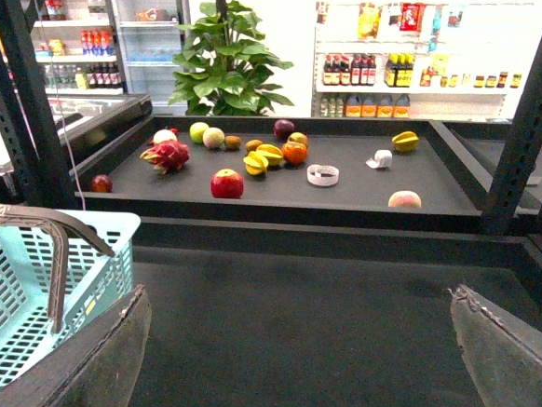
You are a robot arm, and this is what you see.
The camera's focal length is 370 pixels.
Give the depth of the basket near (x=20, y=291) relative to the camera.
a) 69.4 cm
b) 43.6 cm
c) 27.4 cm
a) 69.4 cm
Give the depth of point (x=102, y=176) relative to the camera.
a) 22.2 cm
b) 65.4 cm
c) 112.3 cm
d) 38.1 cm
c) 112.3 cm
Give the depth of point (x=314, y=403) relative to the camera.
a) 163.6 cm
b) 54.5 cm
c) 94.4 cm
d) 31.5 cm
b) 54.5 cm
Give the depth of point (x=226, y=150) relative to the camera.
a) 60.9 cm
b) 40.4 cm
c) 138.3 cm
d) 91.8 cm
c) 138.3 cm
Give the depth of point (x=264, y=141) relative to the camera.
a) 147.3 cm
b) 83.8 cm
a) 147.3 cm
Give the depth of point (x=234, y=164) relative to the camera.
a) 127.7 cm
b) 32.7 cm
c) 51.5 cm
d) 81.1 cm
a) 127.7 cm
